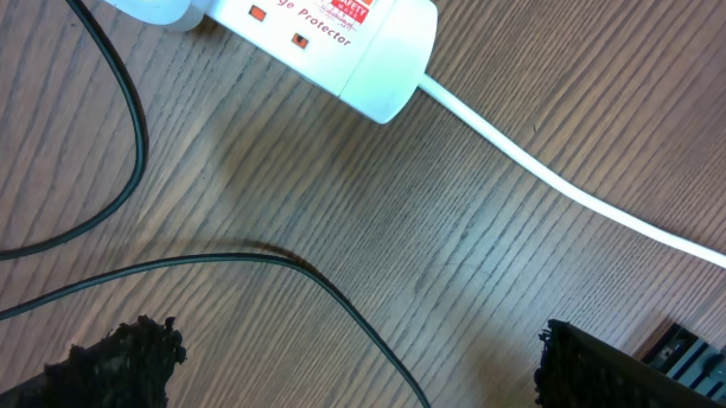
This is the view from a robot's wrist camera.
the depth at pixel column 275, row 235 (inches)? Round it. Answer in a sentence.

Pixel column 275, row 235 sits 9in from the camera.

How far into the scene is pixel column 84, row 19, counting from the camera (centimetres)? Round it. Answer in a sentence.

Pixel column 84, row 19 sits 19cm from the camera.

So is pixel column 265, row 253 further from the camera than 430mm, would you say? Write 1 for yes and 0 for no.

0

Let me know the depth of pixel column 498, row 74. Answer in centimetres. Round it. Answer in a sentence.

Seen from the camera, pixel column 498, row 74 lies at a depth of 23cm.

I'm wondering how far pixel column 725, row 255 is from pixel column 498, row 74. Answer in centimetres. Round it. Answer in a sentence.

Between pixel column 498, row 74 and pixel column 725, row 255, the distance is 21cm.

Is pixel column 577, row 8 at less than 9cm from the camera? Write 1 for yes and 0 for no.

0

